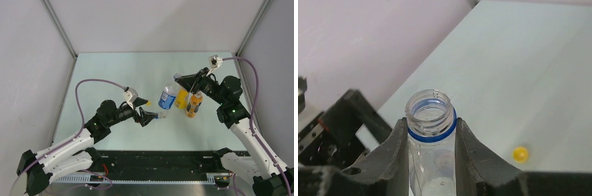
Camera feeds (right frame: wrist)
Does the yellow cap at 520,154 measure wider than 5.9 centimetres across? nope
